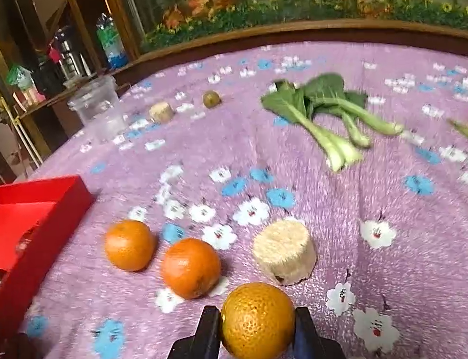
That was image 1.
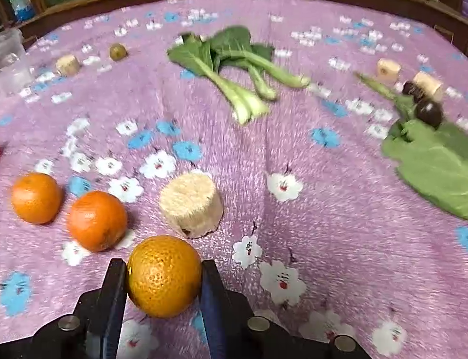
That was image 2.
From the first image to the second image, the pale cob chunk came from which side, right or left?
right
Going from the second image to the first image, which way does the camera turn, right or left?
left
